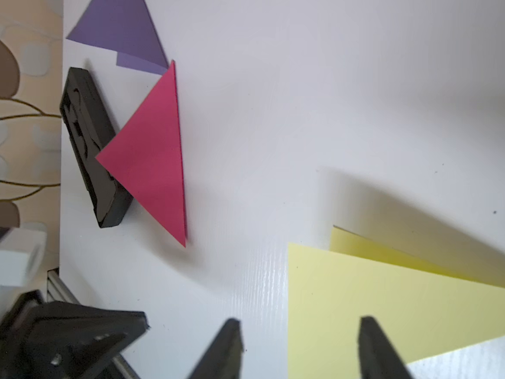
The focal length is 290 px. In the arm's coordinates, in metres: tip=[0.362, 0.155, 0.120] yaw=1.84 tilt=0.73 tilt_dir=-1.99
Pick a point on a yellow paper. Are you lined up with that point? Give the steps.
Yellow paper: at (438, 313)
Going straight down, the gripper lands at: (397, 253)
Offset right in the image ≈ 0.025 m
Offset up in the image ≈ -0.030 m
Image right, in the arm's axes = (cos(yaw), sin(yaw)) = (cos(1.84), sin(1.84)) = (-0.266, 0.964)
Image up, in the arm's axes = (-sin(yaw), cos(yaw)) = (-0.964, -0.266)
Move = offset right × image right + offset up × image up = 0.025 × (-0.266, 0.964) + (-0.030) × (-0.964, -0.266) = (0.022, 0.032) m
New position = tip + move = (0.362, 0.155) + (0.022, 0.032) = (0.384, 0.187) m
Distance to move = √(0.022² + 0.032²) = 0.039 m
Lined up (within 0.02 m)? 0.039 ≥ 0.02, so no
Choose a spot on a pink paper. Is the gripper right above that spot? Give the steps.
Pink paper: at (140, 157)
Going straight down, the gripper lands at: (397, 253)
Offset right in the image ≈ -0.288 m
Offset up in the image ≈ 0.060 m
Image right, in the arm's axes = (cos(yaw), sin(yaw)) = (cos(1.84), sin(1.84)) = (-0.266, 0.964)
Image up, in the arm's axes = (-sin(yaw), cos(yaw)) = (-0.964, -0.266)
Move = offset right × image right + offset up × image up = -0.288 × (-0.266, 0.964) + 0.060 × (-0.964, -0.266) = (0.019, -0.294) m
New position = tip + move = (0.362, 0.155) + (0.019, -0.294) = (0.381, -0.139) m
Distance to move = √(0.019² + (-0.294)²) = 0.295 m
Lined up (within 0.02 m)? 0.295 ≥ 0.02, so no
